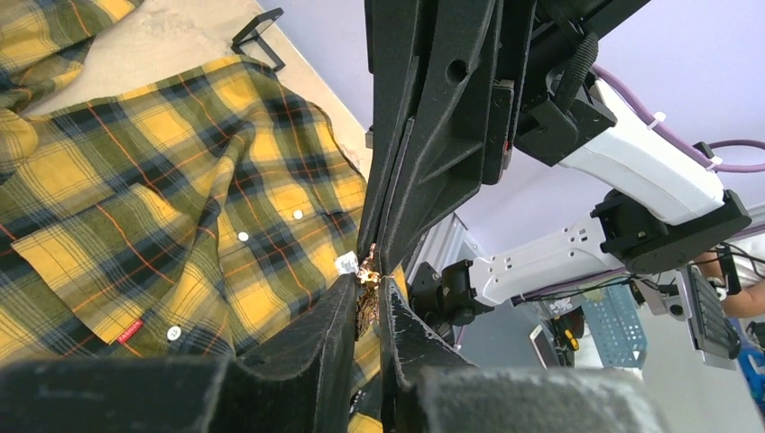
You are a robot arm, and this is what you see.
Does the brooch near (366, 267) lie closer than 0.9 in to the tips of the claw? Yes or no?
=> Yes
